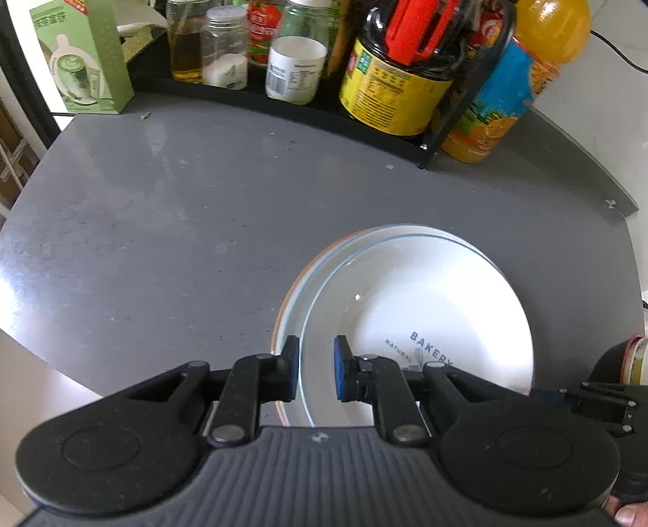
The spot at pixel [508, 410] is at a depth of 60 mm.
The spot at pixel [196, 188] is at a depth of 244 mm.
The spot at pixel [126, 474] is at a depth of 38 mm.
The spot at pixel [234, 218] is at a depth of 242 mm.
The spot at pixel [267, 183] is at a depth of 260 mm.
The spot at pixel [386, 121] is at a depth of 263 mm.
